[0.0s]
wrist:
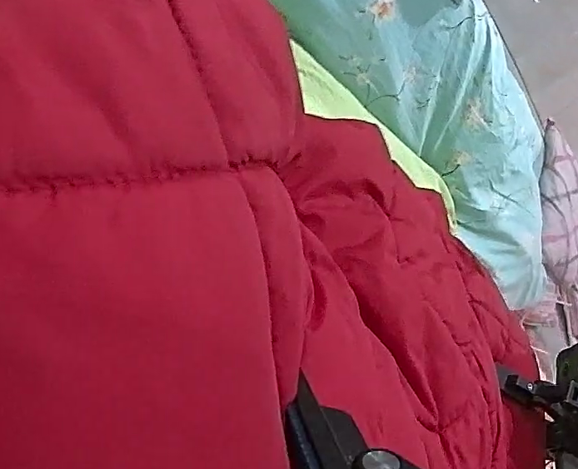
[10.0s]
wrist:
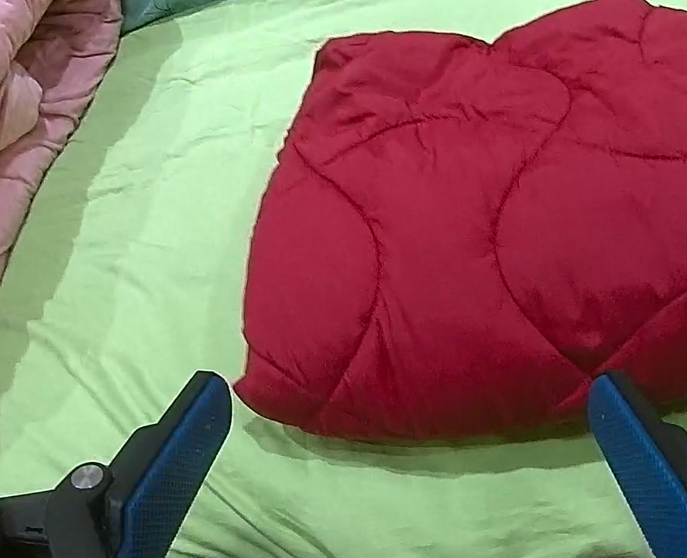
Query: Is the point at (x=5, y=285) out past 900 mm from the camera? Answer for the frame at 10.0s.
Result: No.
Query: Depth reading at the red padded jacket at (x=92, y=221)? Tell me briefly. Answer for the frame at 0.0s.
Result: Its depth is about 81 mm.
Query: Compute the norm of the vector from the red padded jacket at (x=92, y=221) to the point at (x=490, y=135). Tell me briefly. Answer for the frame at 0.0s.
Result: ~1050 mm
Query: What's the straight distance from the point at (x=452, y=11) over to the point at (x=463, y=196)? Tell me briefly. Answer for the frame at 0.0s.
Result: Roughly 392 mm in a straight line.
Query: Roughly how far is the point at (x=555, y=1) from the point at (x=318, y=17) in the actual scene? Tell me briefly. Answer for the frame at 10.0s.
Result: roughly 307 mm
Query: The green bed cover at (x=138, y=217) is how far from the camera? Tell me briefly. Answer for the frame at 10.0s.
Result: It's about 439 mm away.
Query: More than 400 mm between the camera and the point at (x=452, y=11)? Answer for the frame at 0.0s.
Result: Yes.
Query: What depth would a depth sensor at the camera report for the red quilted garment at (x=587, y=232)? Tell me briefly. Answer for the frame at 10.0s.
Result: The depth is 206 mm.
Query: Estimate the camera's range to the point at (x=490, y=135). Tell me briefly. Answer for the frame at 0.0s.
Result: 1004 mm from the camera.
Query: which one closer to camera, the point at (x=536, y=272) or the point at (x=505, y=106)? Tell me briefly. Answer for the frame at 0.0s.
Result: It's the point at (x=505, y=106).
